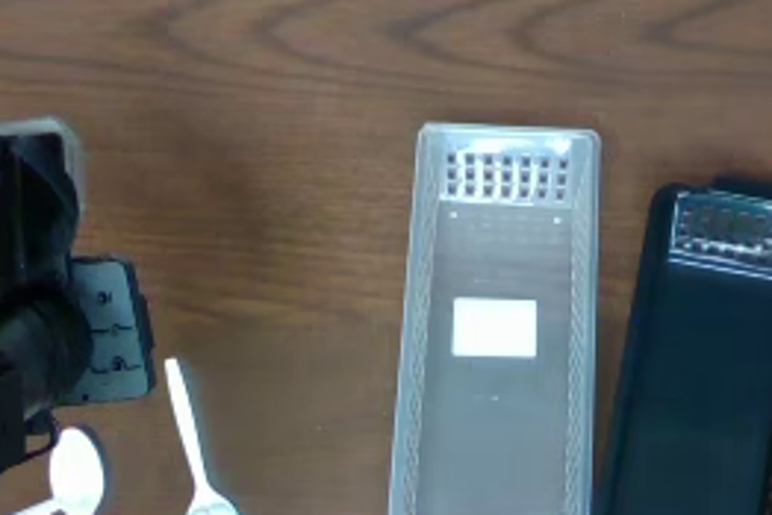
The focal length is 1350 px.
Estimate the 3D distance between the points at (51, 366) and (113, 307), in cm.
5.7
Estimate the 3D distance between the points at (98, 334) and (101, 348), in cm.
0.7
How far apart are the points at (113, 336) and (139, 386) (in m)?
0.03
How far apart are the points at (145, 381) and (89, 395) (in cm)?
2.8
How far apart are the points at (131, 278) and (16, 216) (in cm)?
9.2
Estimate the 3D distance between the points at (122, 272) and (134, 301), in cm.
1.4
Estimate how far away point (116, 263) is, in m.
0.61
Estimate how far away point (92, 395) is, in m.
0.62
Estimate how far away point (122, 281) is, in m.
0.61
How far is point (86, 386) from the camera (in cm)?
62.1
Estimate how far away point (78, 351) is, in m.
0.59
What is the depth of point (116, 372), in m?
0.62
